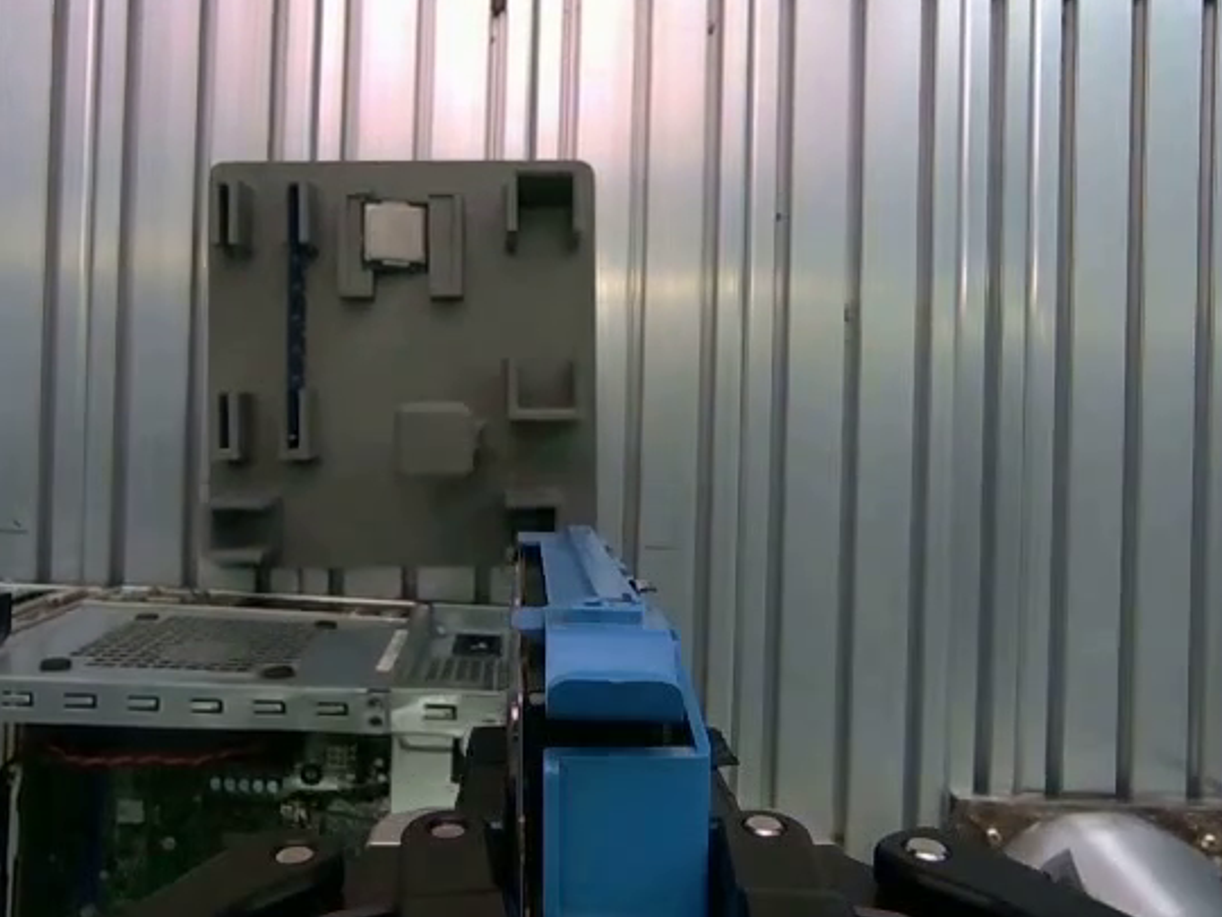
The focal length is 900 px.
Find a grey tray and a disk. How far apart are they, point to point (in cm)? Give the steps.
Grey tray: pixel (401, 370), depth ≈ 48.2 cm
Disk: pixel (591, 718), depth ≈ 12.0 cm
Difference in the image plane ≈ 10.3 cm
Depth difference = 48.2 - 12.0 = 36.2 cm
Total distance = √(difference in the image plane² + depth difference²) = √(10.3² + 36.2²) = 37.6 cm
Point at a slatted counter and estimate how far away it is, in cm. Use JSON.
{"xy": [944, 322], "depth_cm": 49.6}
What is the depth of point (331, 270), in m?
0.48
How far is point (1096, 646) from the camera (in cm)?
49.4
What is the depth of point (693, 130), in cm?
49.6
